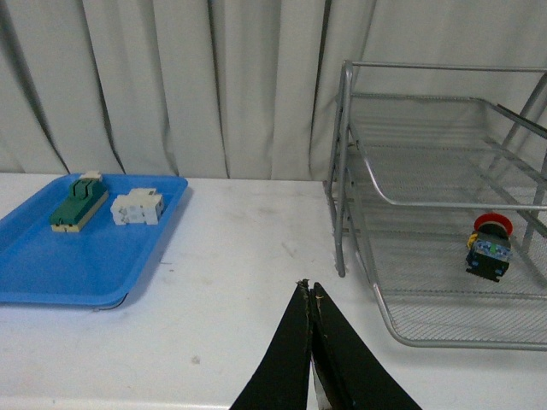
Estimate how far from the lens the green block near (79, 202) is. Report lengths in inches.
23.1
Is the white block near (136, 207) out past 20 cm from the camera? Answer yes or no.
yes
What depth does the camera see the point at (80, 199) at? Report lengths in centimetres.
59.5
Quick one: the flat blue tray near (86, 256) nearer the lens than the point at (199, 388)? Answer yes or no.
no
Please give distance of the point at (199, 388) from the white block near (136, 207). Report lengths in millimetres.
327
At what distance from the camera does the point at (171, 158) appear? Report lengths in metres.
0.700
